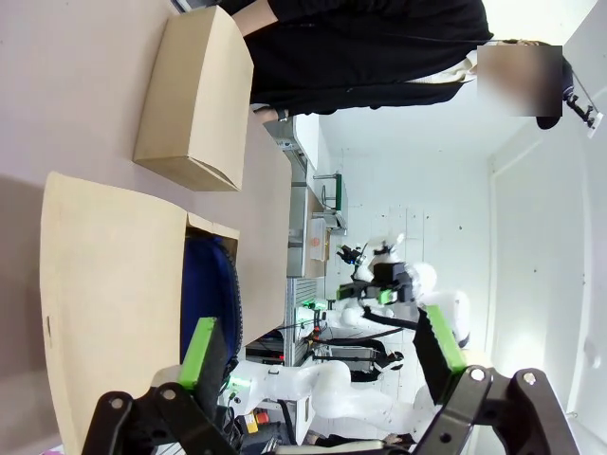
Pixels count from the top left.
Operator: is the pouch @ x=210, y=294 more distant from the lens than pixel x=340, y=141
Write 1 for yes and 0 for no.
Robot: 0
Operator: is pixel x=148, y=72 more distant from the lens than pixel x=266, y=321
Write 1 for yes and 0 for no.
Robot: 0
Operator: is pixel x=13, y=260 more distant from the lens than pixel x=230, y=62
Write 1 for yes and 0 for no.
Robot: 0
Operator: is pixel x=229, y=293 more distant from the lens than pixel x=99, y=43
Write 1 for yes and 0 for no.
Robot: 1
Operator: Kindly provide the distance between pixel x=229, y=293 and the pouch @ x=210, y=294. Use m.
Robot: ~0.031 metres
